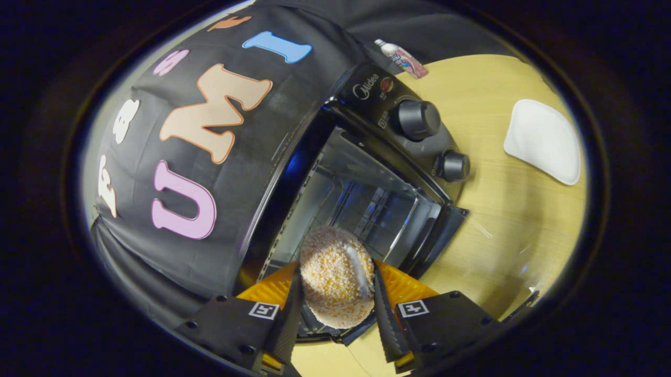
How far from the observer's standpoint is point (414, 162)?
12.2cm

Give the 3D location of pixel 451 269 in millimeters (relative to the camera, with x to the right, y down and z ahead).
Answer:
(126, 96, 145)

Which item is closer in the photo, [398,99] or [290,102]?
[398,99]

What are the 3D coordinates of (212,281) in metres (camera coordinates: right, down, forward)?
(-0.581, 0.455, 0.525)

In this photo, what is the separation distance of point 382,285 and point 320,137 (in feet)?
0.36

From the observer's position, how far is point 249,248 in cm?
9.0

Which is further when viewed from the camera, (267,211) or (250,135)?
(250,135)

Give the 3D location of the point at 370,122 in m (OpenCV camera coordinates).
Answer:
(0.020, -0.052, 0.097)

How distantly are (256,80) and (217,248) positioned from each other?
73.2 centimetres

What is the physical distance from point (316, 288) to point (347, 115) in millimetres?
126

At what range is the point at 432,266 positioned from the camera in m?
0.17

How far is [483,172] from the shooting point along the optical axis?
0.16m

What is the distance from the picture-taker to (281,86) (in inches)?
18.11

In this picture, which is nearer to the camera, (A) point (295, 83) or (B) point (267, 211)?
(B) point (267, 211)

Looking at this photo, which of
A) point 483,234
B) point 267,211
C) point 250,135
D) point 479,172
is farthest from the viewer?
point 250,135

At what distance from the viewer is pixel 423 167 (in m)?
0.13

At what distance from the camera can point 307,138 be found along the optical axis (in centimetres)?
9.1

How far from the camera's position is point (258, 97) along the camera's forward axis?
1.442ft

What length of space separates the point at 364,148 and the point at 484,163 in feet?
0.57

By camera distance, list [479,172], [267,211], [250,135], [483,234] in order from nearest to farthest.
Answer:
[267,211] < [483,234] < [479,172] < [250,135]

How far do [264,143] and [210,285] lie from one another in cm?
77.3

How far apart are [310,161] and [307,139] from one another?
0.01 metres

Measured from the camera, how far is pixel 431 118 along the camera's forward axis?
0.319ft
